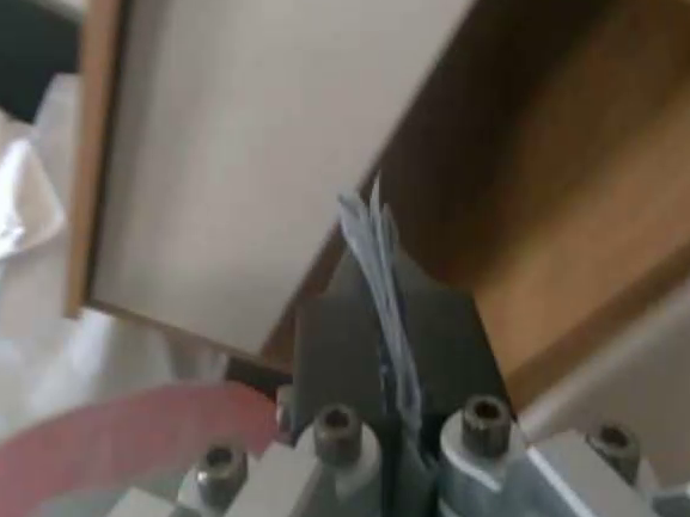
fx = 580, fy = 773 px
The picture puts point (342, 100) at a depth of 31.9 cm.
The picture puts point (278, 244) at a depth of 40.5 cm.
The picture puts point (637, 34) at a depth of 48.4 cm.
